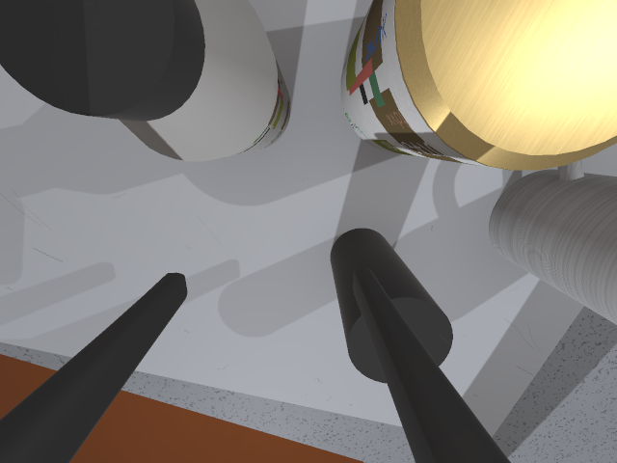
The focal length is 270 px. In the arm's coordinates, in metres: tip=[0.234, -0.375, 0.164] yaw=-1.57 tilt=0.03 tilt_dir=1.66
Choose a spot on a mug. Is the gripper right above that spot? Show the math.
Mug: at (563, 232)
Going straight down, the gripper lands at: (285, 224)
Offset right in the picture ~ 0.139 m
Offset up in the picture ~ 0.009 m (measured in the arm's xy plane; from this camera angle, the point appears below the landing spot)
Picture right, in the arm's axes = (cos(yaw), sin(yaw)) = (cos(-1.57), sin(-1.57)) = (0.001, -1.000)
Picture up, in the arm's axes = (-sin(yaw), cos(yaw)) = (1.000, 0.001)
Move = offset right * picture right + offset up * picture up = 0.139 * (0.001, -1.000) + 0.009 * (1.000, 0.001) = (0.009, -0.139) m
Goal = tip + move = (0.234, -0.375) + (0.009, -0.139) = (0.243, -0.514) m
Length of the move = sqrt(0.009**2 + (-0.139)**2) = 0.139 m
Lined up (within 0.02 m)? 0.139 >= 0.02, so no
